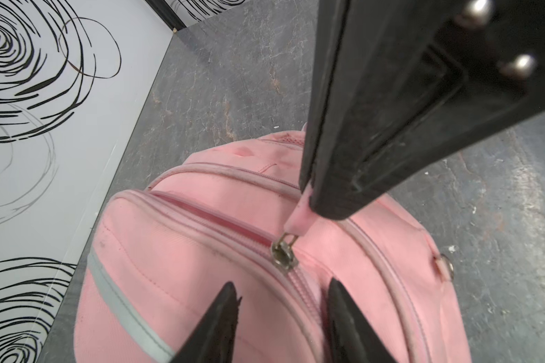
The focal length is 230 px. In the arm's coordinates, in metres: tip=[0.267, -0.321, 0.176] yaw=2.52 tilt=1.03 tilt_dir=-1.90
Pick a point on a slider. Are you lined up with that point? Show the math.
Slider: pixel (284, 258)
Going straight down, the gripper lands at: (281, 293)
Offset right in the picture: about 0.003 m
Offset up in the picture: about 0.012 m
Picture right, in the arm's axes = (cos(yaw), sin(yaw)) = (cos(2.52), sin(2.52)) = (-0.813, 0.582)
Picture up, in the arm's axes = (-sin(yaw), cos(yaw)) = (-0.582, -0.813)
Move = offset right * picture right + offset up * picture up = 0.003 * (-0.813, 0.582) + 0.012 * (-0.582, -0.813) = (-0.009, -0.008) m
Goal = tip + move = (0.267, -0.321) + (-0.009, -0.008) = (0.258, -0.329) m
Length of the move = sqrt((-0.009)^2 + (-0.008)^2) = 0.012 m
Lined up (within 0.02 m)? 0.012 < 0.02, so yes
